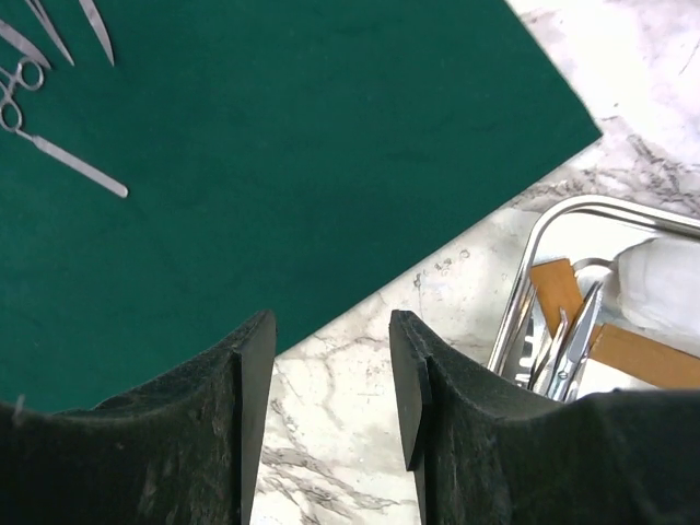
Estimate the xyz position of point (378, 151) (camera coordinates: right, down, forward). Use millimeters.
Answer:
(18, -75, 286)

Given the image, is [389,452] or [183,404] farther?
[389,452]

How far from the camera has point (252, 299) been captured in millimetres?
324

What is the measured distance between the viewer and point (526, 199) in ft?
0.874

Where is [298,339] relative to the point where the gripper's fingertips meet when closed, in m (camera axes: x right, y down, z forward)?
(-0.033, 0.037, 0.168)

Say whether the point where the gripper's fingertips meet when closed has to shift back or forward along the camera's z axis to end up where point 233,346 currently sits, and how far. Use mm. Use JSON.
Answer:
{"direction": "back", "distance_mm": 42}

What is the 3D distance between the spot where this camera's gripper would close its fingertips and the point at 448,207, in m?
0.155

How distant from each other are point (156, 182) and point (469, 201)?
0.238 metres

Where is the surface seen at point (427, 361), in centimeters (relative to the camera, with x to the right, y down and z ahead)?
(1.7, 2.2, 9.6)

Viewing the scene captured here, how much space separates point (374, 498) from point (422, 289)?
0.164m

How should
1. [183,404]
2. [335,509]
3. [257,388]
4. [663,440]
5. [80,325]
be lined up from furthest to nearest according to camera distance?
[80,325]
[335,509]
[257,388]
[183,404]
[663,440]

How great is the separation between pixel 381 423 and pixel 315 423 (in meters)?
0.051

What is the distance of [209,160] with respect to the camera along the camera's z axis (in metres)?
0.321

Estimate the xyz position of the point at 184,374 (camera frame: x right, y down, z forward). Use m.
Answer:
(-0.035, 0.023, 0.089)

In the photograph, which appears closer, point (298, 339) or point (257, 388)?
point (257, 388)

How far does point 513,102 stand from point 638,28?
75mm

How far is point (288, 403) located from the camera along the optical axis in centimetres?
33.1

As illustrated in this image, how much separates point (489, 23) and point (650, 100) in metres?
0.102

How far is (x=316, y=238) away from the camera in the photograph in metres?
0.305

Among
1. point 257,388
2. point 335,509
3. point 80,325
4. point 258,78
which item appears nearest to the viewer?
point 257,388

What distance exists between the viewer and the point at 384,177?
0.287 m

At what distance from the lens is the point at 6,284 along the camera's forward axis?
0.391 meters

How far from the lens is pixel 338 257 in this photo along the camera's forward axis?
30.2cm

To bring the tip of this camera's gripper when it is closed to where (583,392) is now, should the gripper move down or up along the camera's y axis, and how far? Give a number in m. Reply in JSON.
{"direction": "down", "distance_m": 0.062}

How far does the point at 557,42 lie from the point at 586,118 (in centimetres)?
4.9

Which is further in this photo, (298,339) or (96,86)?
(96,86)

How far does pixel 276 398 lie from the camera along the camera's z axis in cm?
33.3
